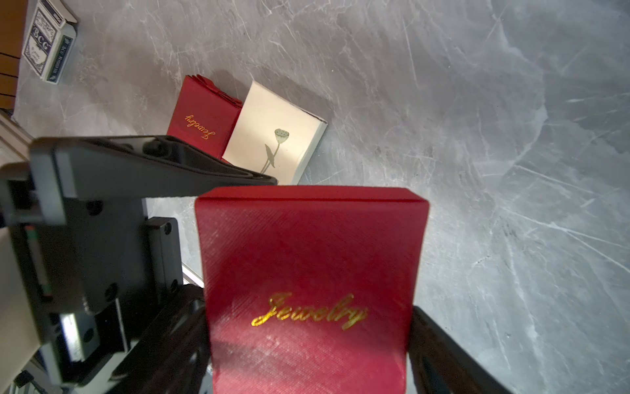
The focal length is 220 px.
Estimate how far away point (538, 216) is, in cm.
21.0
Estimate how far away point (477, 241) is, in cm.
22.6
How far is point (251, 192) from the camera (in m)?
0.081
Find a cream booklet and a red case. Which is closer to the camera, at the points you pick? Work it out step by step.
Cream booklet: at (276, 134), depth ≈ 23.4 cm
Red case: at (318, 244), depth ≈ 7.7 cm
Compare the depths: 7.7 < 23.4
Answer: red case
